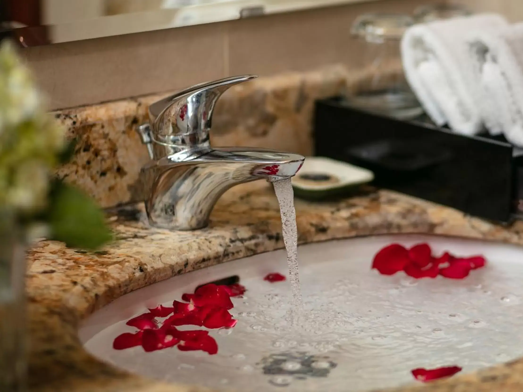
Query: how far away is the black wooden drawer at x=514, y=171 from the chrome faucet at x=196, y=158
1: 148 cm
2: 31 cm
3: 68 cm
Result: 2
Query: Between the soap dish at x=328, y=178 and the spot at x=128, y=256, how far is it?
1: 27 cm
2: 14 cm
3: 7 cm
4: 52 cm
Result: 1
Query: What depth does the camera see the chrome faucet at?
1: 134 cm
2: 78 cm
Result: 1
